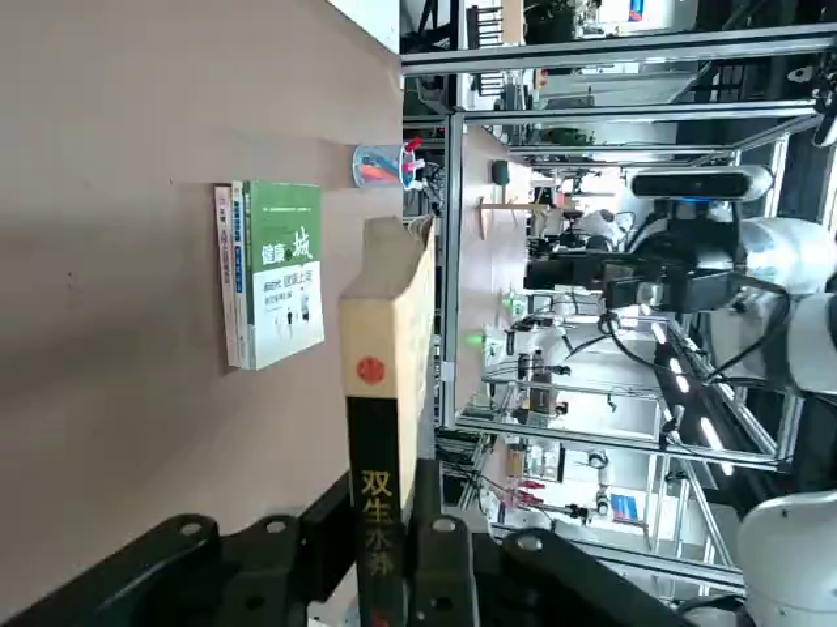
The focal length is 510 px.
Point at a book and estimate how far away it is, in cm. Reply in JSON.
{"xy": [387, 303], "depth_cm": 9.4}
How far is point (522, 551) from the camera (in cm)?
9.9
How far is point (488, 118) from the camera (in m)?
1.829
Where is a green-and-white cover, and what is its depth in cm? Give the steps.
Position in the image: (283, 288)
Endpoints: (283, 183), (284, 356)
Span in pixels = √((284 - 283)² + (356 - 183)²) = 173 px
Actual span ≈ 23.4 cm
Distance from the camera = focal length × actual span / span in pixels = 510 × 23.4 / 173 = 69.0 cm
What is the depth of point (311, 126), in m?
0.810
